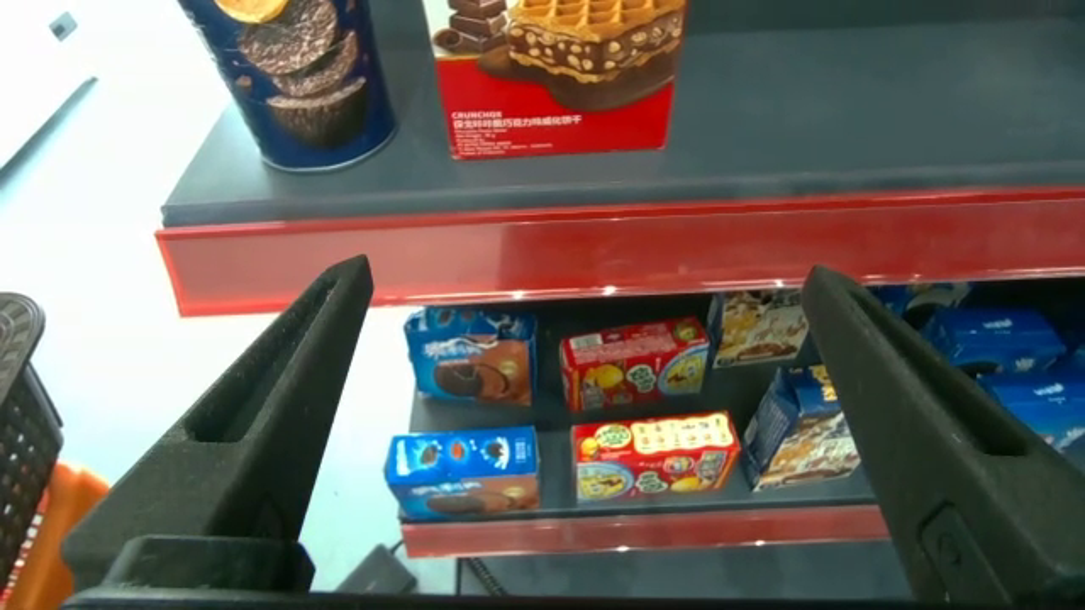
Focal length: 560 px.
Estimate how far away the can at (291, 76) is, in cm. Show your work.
Physical size ~ 6.1 cm
Opposite edges: (231, 90), (377, 57)
Size in the image = sqrt((377 - 231)**2 + (90 - 57)**2) = 150 px
Distance from the camera = focal length * physical size / size in the image = 560 * 6.1 / 150 = 22.8 cm
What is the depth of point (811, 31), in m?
0.32
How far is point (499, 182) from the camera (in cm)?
24.1
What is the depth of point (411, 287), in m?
0.25
